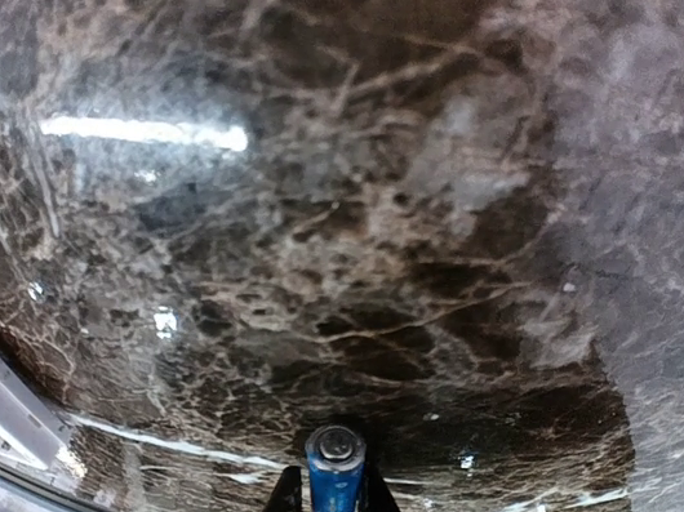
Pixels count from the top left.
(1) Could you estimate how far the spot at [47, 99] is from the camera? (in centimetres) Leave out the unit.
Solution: 4.2
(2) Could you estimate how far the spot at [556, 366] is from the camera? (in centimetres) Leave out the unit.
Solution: 6.3
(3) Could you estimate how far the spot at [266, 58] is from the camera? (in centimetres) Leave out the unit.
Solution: 3.8
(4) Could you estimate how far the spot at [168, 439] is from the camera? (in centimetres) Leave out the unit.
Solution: 9.6
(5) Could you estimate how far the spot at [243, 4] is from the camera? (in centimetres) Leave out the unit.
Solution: 3.5
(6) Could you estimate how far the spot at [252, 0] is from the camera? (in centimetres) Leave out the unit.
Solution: 3.5
